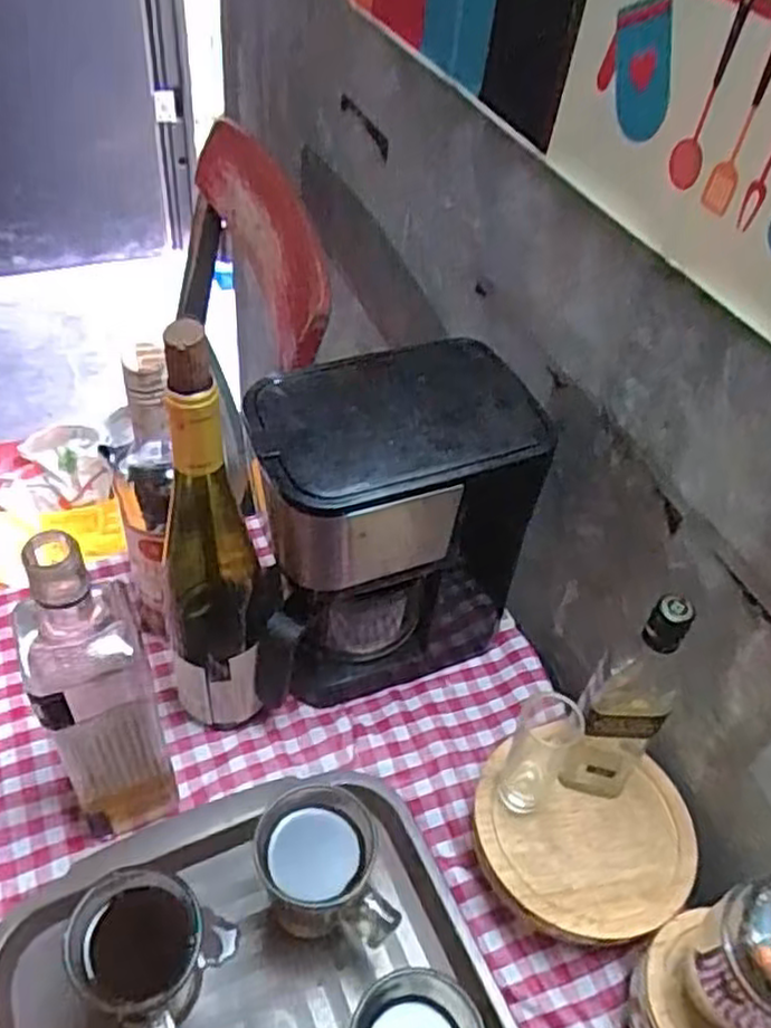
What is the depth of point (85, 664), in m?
0.466
